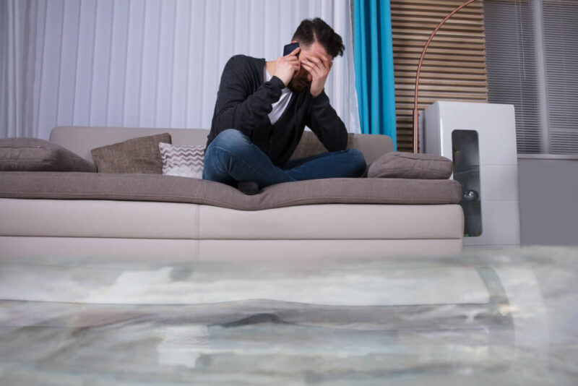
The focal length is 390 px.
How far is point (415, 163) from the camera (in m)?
1.621
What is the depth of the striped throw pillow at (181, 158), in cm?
212.7
